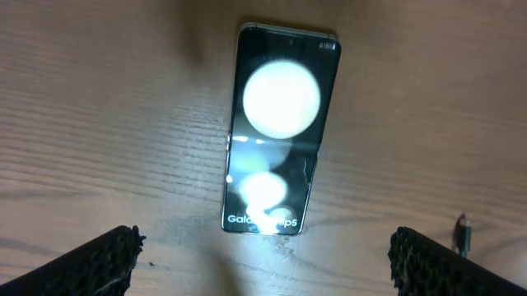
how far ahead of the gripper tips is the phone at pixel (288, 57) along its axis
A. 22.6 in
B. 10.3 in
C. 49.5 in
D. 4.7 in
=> D
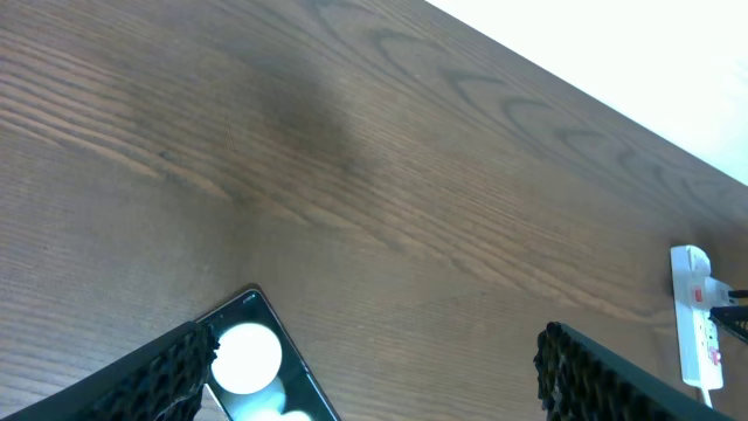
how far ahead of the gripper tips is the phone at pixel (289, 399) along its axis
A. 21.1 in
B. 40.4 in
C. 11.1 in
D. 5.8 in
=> D
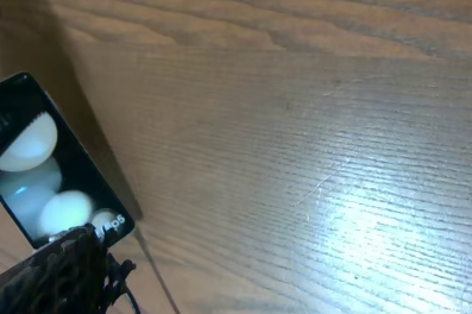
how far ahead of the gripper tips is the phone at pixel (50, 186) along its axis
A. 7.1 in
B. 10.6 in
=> A
